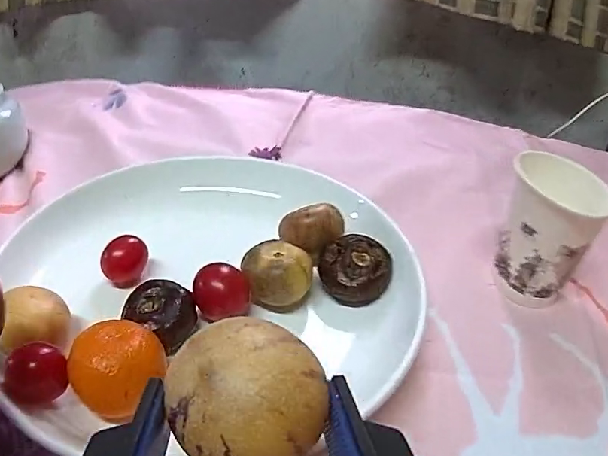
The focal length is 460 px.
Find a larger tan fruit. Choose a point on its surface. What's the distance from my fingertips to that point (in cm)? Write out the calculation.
Where the fingertips would meet: at (254, 400), depth: about 12.9 cm
Larger tan fruit: at (247, 399), depth: about 10.6 cm
Ahead = object depth - fingertip depth = 10.6 - 12.9 = -2.3 cm
Right of the fingertips: about -0.2 cm
Down from the fingertips: about -0.7 cm
Distance = sqrt(ahead^2 + right^2 + down^2) = sqrt((-2.3)^2 + (-0.2)^2 + (-0.7)^2) = 2.4 cm
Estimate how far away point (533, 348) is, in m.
0.236
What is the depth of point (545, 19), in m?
0.578
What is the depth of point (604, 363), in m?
0.217
